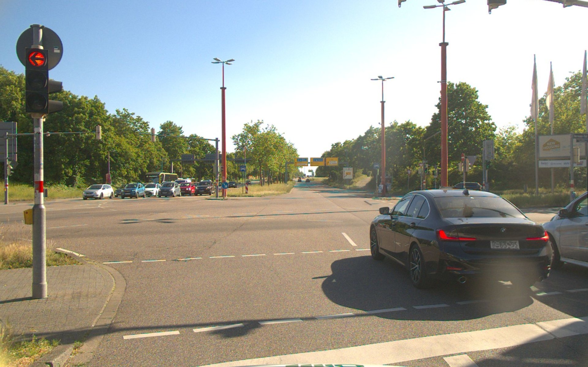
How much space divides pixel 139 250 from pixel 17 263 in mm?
2583

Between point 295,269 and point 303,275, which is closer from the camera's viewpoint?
point 303,275

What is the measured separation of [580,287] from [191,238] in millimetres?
9412

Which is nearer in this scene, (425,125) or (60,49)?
(60,49)

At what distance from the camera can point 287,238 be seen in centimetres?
1382

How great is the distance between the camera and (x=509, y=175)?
6699cm

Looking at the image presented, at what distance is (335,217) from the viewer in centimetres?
2176

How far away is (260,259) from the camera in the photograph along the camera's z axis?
33.6 ft

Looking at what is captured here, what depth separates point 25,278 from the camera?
816 cm

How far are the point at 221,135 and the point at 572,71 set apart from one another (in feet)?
100

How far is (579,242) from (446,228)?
11.4 ft

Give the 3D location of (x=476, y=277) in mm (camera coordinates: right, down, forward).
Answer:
(2259, 1181, 6306)

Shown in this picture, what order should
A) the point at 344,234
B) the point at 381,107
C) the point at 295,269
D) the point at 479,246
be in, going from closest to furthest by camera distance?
the point at 479,246 → the point at 295,269 → the point at 344,234 → the point at 381,107

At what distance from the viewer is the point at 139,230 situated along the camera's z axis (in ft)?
51.6

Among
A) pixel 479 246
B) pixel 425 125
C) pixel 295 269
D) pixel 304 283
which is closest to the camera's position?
pixel 479 246

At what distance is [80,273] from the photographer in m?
8.53

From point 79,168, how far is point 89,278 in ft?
213

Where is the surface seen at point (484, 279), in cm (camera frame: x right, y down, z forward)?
(234, 120, 624)

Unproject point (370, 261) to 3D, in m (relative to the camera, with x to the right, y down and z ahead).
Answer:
(1.45, 1.57, 10.04)

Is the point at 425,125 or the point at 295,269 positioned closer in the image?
the point at 295,269

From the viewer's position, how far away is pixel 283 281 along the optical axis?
7.79m

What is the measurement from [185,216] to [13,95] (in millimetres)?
67387

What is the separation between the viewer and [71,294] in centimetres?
688
